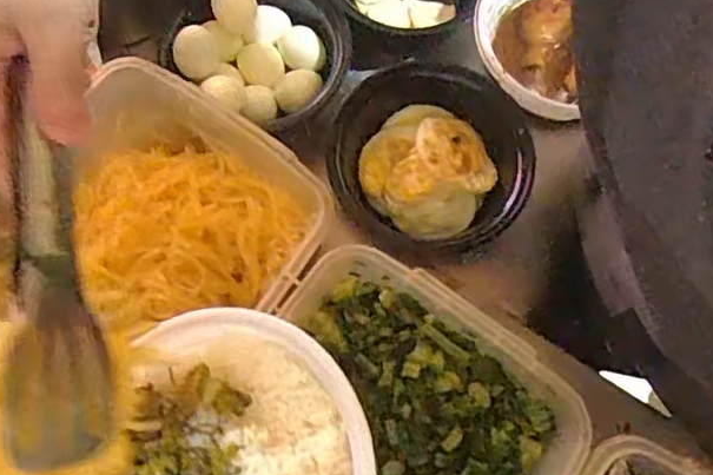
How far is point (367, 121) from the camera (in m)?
0.572
